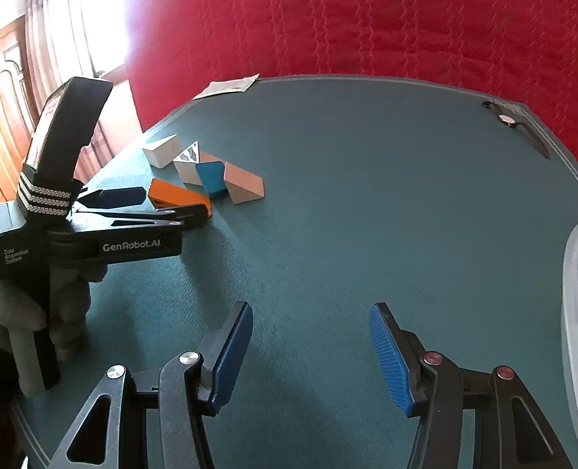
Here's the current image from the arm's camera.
The z-distance from the camera to point 421,223 is 18 cm.
Depth comparison of point 213,246 and point 268,110: the farther is point 268,110.
Judging by eye, point 118,350 is 14 cm from the camera.
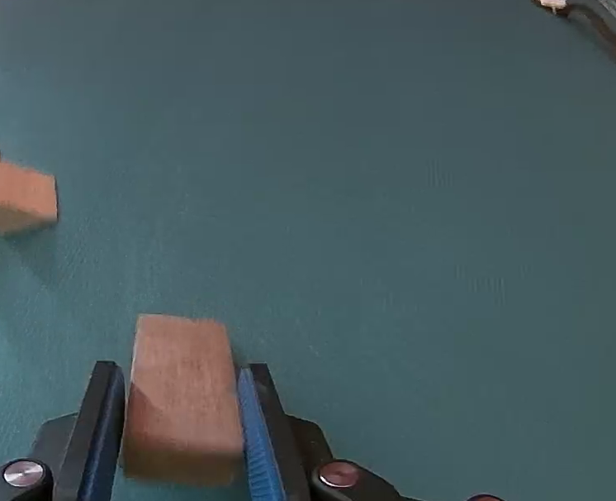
The z-distance from the camera to point 160,30 is 32 cm.
Depth comparison of the table at pixel 342,138 and the tan block at pixel 181,398: the farther is the table.
Judging by eye, point 590,407 is 15 cm from the camera.
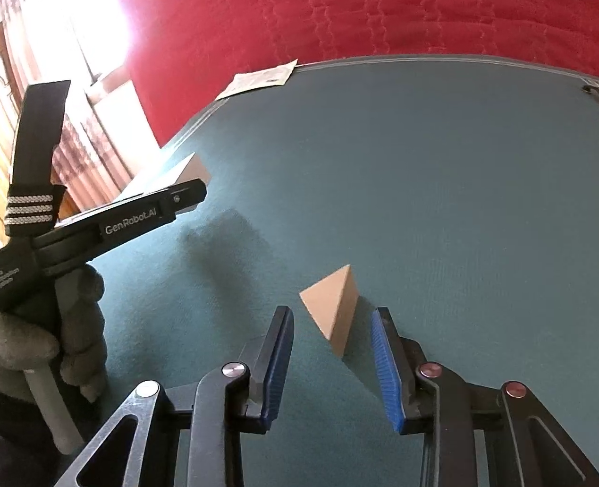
The z-distance from the camera to the plain wooden wedge at pixel 334,303 is 12 cm.
Depth comparison of point 546,243 and point 240,194: the farther is point 240,194.
Judging by eye, point 140,271 is 23 cm from the camera.
